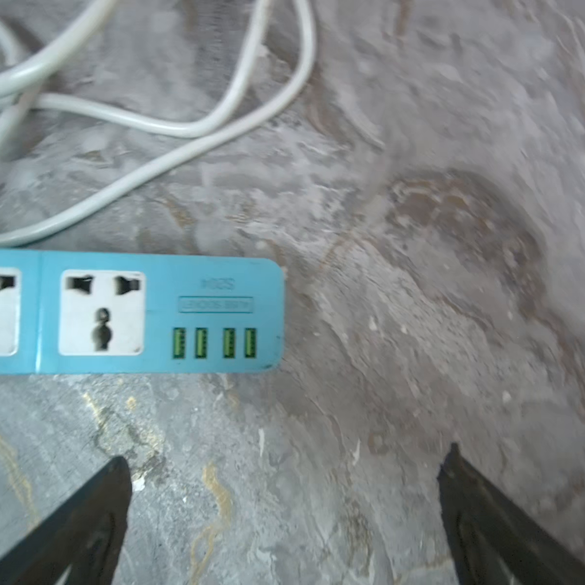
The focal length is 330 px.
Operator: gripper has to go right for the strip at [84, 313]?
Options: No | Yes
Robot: No
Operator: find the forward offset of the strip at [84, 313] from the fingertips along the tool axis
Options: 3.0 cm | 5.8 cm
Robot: 5.8 cm
